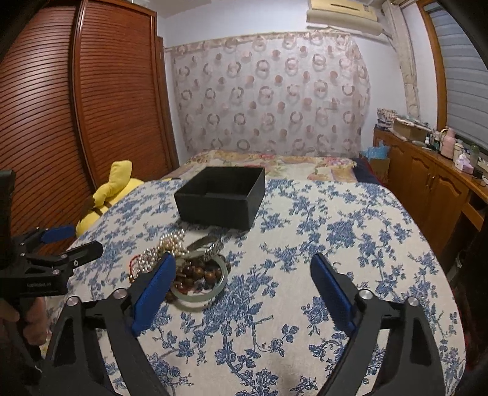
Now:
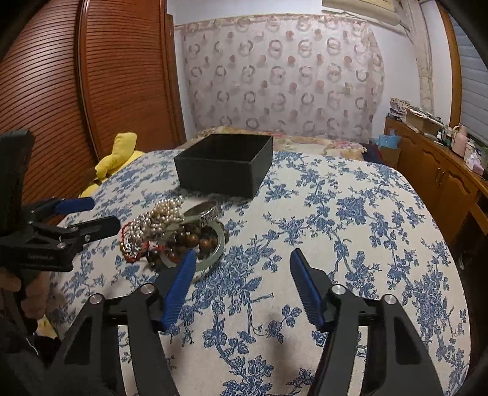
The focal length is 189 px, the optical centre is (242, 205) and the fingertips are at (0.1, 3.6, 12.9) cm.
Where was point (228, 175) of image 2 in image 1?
[226, 210]
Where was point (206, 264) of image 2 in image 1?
[212, 294]
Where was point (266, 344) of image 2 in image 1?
[270, 359]
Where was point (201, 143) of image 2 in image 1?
[197, 177]
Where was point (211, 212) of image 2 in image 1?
[214, 247]
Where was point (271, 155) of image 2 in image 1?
[264, 185]
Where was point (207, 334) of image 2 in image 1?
[219, 354]
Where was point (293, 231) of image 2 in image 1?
[288, 258]
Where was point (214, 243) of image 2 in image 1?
[218, 275]
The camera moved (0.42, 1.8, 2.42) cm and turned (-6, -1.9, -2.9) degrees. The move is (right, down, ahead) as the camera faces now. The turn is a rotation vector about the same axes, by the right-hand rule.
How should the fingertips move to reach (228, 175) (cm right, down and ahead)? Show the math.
In image 1: (226, 210)
Lens distortion: small
Without the rotation = (226, 210) rotated by (6, 1.9, 2.9) degrees = (233, 190)
Parallax in y = 190 - 175 = 15 px
Pixels from centre = 190 - 205 = -15 px
Depth = (focal length × move down - pixels from centre × move ahead) / parallax = (189 × 1.8 - (-15) × 2.42) / 15 = (340.2 - (-36.3)) / 15 = 376.5 / 15 = 25.1 cm
Right of the camera = (x - centre x) × depth / focal length = (228 - 242) × 25.1 / 189 = -1.9 cm
Down from the camera = (y - centre y) × depth / focal length = (175 - 205) × 25.1 / 189 = -4.0 cm
From the fingertips = (right, down, depth) - fingertips = (-1.9, -4.0, 25.1) - (0.1, 3.6, 12.9) = (-2.0, -7.6, 12.2) cm
Is that point where the fingertips would close? no
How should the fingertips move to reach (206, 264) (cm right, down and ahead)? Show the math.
In image 1: (212, 294)
Lens distortion: too large to triangulate
Depth by eye ≈ 16.5 cm
Right of the camera ≈ -3.4 cm
Down from the camera ≈ 5.4 cm
From the fingertips = (right, down, depth) - fingertips = (-3.4, 5.4, 16.5) - (0.1, 3.6, 12.9) = (-3.5, 1.8, 3.6) cm
Is that point where the fingertips would close? no
